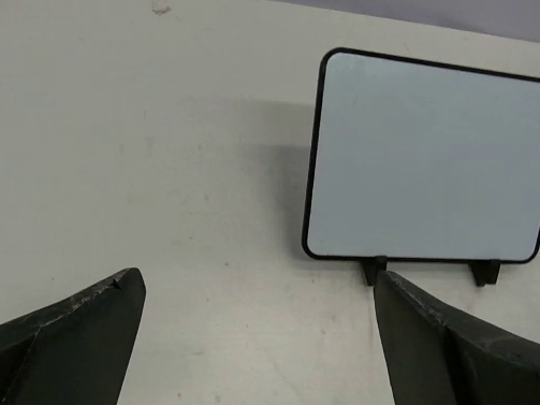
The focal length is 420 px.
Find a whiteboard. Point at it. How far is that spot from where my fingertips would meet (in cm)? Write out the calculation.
Where the fingertips would meet: pixel (257, 280), depth ≈ 14.9 cm
Whiteboard: pixel (436, 156), depth ≈ 44.2 cm
Forward = object depth - fingertip depth = 44.2 - 14.9 = 29.3 cm
Right of the fingertips ≈ 17.8 cm
Down from the fingertips ≈ -9.7 cm
Distance = √(forward² + right² + down²) = √(29.3² + 17.8² + (-9.7)²) = 35.6 cm
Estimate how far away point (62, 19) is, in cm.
54.0
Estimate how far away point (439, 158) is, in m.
0.444
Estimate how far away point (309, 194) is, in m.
0.422
